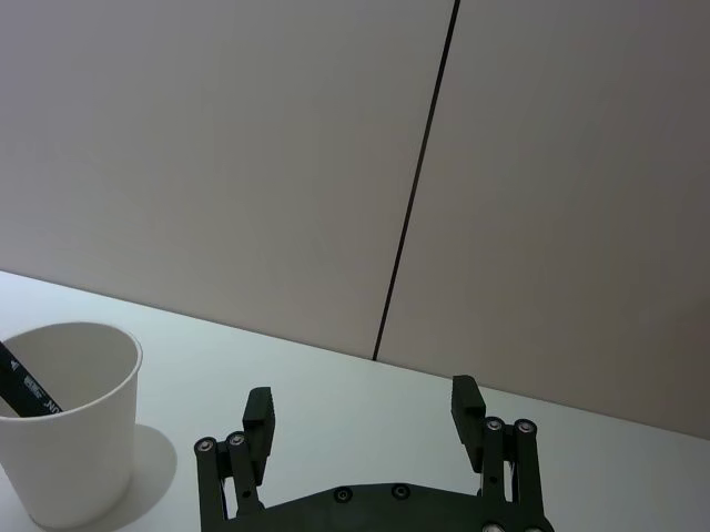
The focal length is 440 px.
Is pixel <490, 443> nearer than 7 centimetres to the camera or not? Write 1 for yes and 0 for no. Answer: 0
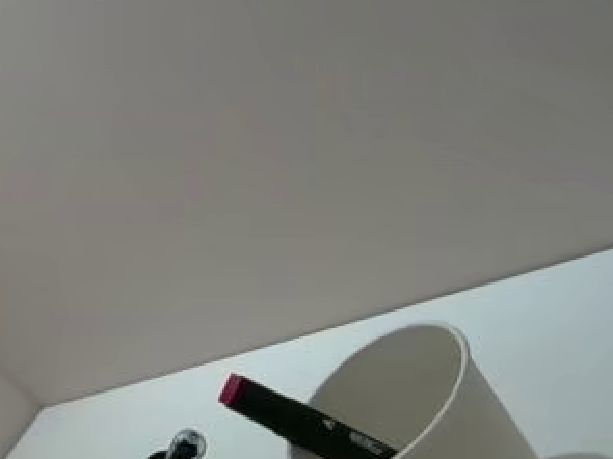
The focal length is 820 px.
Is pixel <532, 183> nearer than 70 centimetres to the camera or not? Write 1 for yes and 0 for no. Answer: 1
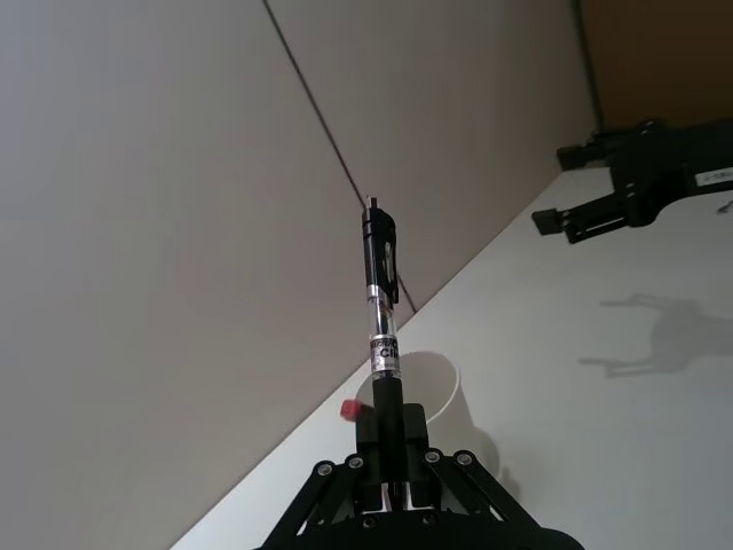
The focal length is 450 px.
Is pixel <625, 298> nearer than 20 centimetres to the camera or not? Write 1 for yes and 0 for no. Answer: 0
